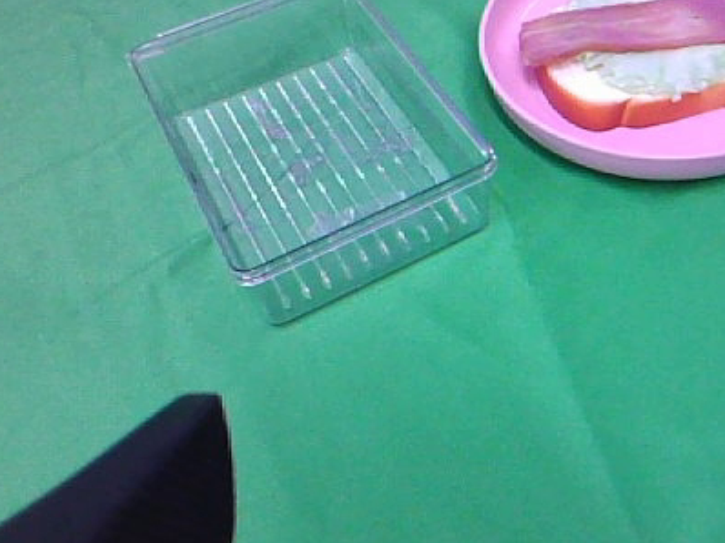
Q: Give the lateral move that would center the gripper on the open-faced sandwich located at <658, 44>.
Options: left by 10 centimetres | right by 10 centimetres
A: right by 10 centimetres
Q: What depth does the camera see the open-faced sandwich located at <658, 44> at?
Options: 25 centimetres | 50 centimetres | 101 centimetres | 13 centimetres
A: 50 centimetres
